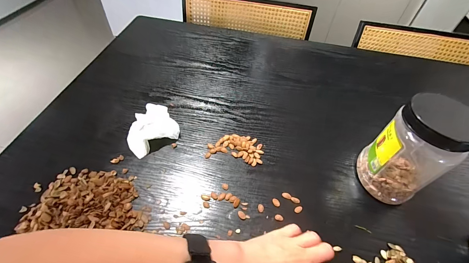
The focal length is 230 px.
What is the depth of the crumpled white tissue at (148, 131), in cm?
45.3
